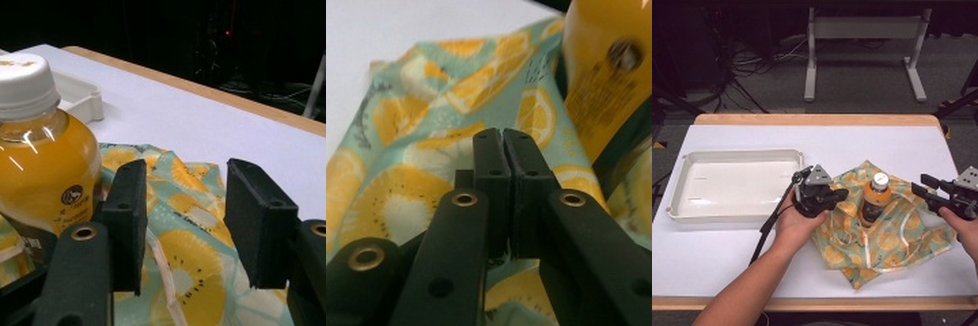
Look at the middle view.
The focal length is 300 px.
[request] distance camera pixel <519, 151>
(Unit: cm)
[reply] 9.5 centimeters
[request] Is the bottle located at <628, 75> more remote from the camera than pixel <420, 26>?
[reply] nope
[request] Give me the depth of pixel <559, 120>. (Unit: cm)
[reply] 10.9 centimeters
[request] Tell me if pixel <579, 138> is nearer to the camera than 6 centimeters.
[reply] nope
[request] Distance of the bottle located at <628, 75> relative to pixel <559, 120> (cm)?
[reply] 2.6 centimeters
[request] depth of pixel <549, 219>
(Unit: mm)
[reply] 74 millimeters
